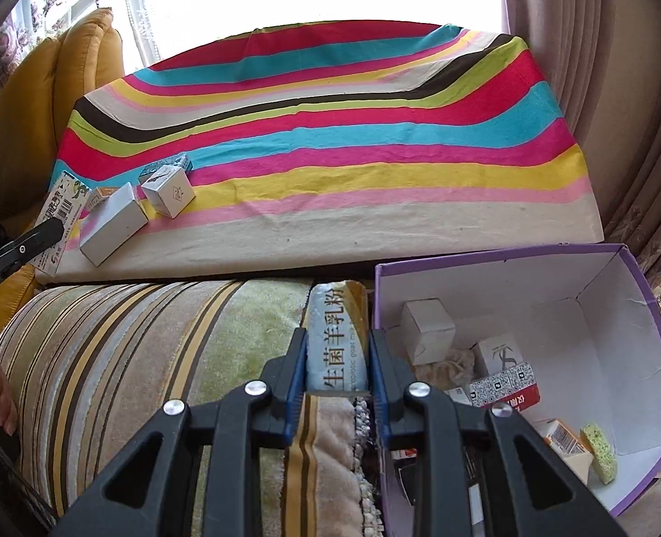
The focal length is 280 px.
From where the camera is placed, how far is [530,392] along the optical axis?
16.5cm

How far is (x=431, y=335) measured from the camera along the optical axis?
0.688 ft

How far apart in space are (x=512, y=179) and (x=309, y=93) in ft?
1.287

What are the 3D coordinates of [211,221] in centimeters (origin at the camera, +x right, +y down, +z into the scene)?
(-11.7, -4.6, 25.4)

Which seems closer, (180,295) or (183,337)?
(183,337)

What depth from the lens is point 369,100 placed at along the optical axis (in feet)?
1.335

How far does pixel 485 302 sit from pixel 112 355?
0.324 metres

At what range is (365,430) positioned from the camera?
0.453 ft

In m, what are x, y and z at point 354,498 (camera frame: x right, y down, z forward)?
(0.010, 0.109, 0.098)

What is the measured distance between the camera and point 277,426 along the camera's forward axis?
0.065 m

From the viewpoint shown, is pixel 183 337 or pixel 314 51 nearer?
pixel 183 337

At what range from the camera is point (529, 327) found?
10.27 inches

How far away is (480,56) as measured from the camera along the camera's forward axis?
1.024 ft

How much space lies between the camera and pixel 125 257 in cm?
24.2

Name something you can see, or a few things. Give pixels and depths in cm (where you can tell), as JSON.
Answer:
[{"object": "striped cloth", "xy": [335, 132], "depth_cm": 33.4}, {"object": "purple box", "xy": [606, 272]}]

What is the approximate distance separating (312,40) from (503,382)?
2.398 ft

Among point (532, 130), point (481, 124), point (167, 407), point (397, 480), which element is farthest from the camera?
point (481, 124)

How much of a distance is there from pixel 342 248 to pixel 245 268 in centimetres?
8.1
